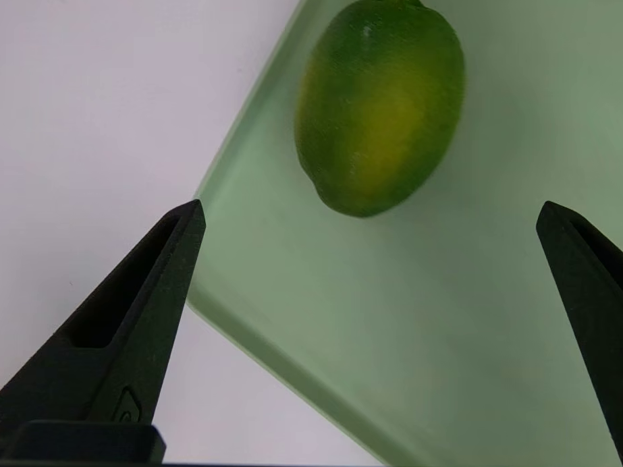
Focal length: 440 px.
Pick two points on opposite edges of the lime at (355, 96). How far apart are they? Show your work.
Actual span ≈ 6.2 cm
Opposite edges: (302, 79), (455, 130)
Span in pixels = √((455 - 302)² + (130 - 79)²) = 161 px
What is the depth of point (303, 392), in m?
0.24
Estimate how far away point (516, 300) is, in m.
0.21
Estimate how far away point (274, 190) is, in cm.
23.3
